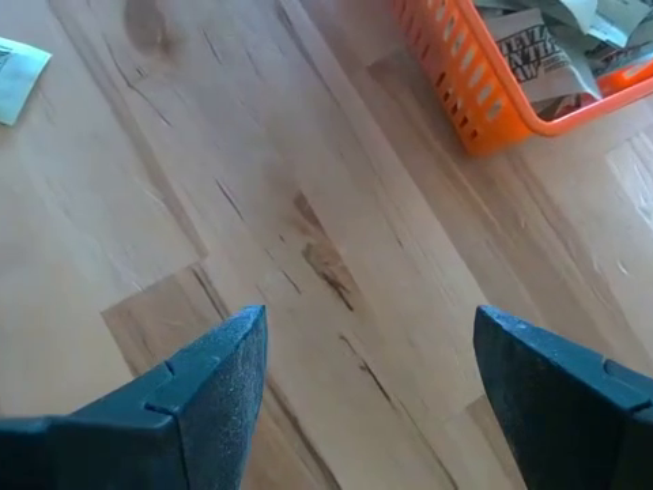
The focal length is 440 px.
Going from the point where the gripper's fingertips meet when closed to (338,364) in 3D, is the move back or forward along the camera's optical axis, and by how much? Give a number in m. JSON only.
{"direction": "forward", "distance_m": 0.060}

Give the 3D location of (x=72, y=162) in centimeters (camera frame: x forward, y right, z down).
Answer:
(17.2, -9.8, -3.2)

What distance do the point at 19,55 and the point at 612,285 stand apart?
26.5 centimetres

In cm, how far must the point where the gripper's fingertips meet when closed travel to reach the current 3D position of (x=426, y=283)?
7.6

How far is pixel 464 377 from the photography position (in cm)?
17.3

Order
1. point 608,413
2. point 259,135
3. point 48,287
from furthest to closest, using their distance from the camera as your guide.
1. point 259,135
2. point 48,287
3. point 608,413

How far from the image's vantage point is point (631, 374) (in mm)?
69

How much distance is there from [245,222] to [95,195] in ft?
0.189

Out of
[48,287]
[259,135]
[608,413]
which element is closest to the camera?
[608,413]

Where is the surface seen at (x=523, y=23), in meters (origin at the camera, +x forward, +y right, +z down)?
(0.169, 0.076, -0.086)

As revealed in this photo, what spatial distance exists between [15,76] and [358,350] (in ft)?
0.565

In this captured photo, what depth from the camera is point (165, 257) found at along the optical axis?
0.169 m

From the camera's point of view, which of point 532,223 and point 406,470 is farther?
point 532,223

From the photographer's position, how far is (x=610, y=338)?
7.28 inches

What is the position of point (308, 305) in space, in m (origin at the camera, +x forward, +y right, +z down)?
(0.172, -0.007, 0.023)

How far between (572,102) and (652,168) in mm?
76

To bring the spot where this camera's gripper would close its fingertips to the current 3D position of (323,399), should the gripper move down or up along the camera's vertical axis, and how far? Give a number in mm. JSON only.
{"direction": "down", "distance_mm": 39}

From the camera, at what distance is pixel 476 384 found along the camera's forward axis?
17.4 cm

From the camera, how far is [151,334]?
0.163 metres

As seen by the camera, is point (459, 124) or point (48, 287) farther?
point (459, 124)

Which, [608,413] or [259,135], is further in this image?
[259,135]

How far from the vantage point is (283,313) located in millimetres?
170

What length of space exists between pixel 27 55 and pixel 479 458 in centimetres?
23.9

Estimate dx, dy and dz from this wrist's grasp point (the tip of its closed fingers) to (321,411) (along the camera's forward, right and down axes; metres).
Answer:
(0.055, -0.014, 0.043)

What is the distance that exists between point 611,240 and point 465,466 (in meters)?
0.118

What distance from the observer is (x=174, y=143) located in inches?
7.05

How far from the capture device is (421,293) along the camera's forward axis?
0.586 ft
